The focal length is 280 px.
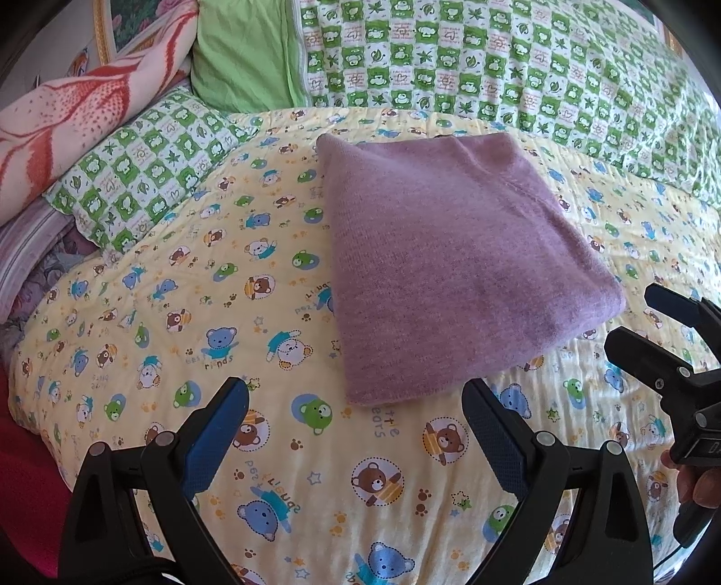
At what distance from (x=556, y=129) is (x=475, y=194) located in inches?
15.49

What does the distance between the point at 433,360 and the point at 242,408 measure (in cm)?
11.3

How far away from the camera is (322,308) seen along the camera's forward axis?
0.24m

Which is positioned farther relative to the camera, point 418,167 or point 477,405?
point 418,167

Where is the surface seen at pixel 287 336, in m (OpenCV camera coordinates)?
(-0.055, 0.027, 0.219)

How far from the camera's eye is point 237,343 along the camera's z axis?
0.22 m

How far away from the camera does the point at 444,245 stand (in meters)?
0.19

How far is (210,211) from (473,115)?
1.598ft

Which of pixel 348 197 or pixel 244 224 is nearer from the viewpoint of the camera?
pixel 348 197

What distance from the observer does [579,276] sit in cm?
17.0

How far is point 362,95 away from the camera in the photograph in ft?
1.39

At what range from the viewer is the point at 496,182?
0.23 meters

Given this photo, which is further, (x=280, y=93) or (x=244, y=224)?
(x=280, y=93)

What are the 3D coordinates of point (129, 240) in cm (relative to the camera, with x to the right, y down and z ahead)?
(-34.7, -9.5, 31.3)

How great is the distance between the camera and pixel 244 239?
30.1 cm

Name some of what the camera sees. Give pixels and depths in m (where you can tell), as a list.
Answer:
- red-and-white blanket (77, 104)
- purple knitted garment (451, 270): 0.181 m
- yellow bear-print bedspread (180, 315): 0.239 m
- green checked quilt (496, 68)
- green checked pillow (135, 171): 0.298 m
- plain green pillow (244, 54)

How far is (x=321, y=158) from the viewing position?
30.9 cm

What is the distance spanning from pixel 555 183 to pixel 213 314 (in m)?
0.47
